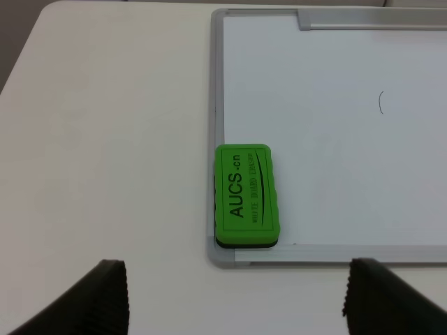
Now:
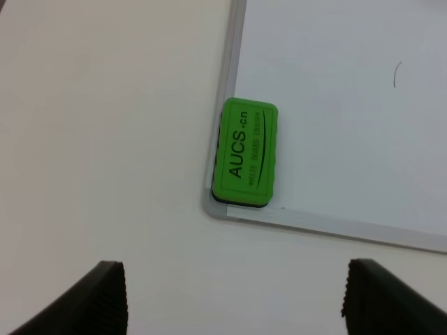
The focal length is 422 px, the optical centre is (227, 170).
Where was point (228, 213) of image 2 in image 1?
[236, 258]
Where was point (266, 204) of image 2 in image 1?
[276, 243]
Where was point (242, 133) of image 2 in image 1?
[237, 175]
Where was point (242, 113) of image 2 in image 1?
[234, 156]
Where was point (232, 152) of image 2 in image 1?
[230, 194]
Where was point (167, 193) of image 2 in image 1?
[169, 248]
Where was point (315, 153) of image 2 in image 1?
[317, 186]
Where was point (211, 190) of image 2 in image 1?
[215, 237]
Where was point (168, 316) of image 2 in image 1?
out of view
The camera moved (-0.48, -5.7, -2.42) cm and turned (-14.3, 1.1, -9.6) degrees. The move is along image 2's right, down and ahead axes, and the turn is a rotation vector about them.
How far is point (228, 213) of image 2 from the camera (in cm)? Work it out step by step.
In image 1: (236, 258)
Lens distortion: small
With the camera's turn undone = (236, 258) rotated by (14.3, -1.1, 9.6) degrees = (222, 151)
Parallax in y = 151 - 213 = -62 px
Pixels from centre = 151 - 170 = -19 px
Depth = (focal length * move down - pixels from centre * move ahead) / parallax = (422 * (-5.7) - (-19) * (-2.42)) / (-62) = (-2405.4 - 45.98) / (-62) = -2451.38 / (-62) = 39.5 cm
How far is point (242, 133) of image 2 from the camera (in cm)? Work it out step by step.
In image 1: (237, 175)
Lens distortion: small
With the camera's turn undone = (237, 175) rotated by (14.3, -1.1, 9.6) degrees = (237, 69)
Parallax in y = 69 - 133 = -64 px
Pixels from centre = 69 - 170 = -101 px
Depth = (focal length * move down - pixels from centre * move ahead) / parallax = (422 * (-5.7) - (-101) * (-2.42)) / (-64) = (-2405.4 - 244.42) / (-64) = -2649.82 / (-64) = 41.4 cm
